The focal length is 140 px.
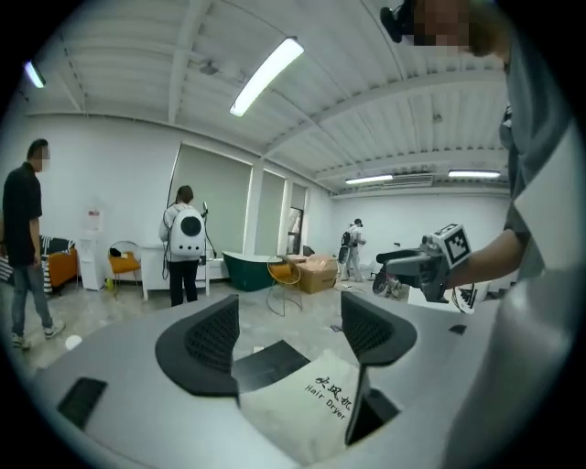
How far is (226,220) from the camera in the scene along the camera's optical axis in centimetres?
268.4

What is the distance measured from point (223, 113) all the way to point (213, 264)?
8.733 ft

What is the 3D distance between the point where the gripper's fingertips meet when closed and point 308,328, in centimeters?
180.0

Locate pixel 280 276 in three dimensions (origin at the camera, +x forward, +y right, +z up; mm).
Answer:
(1947, -142, -692)

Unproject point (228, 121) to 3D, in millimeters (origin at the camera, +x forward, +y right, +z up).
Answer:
(1899, -1067, 1858)

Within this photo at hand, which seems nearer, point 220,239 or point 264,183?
point 220,239

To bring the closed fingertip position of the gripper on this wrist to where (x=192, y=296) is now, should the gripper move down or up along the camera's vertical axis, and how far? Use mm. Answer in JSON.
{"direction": "down", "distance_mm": 704}

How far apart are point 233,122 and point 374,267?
5.01 metres

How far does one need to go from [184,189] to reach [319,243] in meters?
4.04

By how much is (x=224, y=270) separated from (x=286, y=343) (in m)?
2.53

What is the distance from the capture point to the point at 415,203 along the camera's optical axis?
309.3 cm

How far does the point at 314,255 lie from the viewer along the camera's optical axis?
10.527ft

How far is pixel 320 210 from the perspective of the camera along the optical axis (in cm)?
456.4

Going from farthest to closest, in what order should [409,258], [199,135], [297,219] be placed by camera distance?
[297,219]
[199,135]
[409,258]

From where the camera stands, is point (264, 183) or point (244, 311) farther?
point (264, 183)

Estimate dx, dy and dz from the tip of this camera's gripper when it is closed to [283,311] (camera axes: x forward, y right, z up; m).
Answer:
(1.692, -0.108, -1.142)

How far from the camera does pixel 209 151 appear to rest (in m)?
2.29

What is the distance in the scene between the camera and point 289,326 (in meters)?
1.48

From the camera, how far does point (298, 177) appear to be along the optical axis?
3.86 meters

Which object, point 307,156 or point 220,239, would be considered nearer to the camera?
point 220,239

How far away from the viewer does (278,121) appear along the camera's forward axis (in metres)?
1.93

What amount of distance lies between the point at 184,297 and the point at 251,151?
2.87m

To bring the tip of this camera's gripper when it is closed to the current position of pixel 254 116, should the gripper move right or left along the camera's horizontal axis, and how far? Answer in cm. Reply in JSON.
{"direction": "left", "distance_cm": 59.3}

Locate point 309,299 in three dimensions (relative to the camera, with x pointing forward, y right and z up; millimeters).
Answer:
(2234, 325, -1243)

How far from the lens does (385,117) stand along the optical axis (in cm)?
145.2

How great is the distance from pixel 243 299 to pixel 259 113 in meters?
2.96

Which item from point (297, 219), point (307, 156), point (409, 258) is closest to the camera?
point (409, 258)
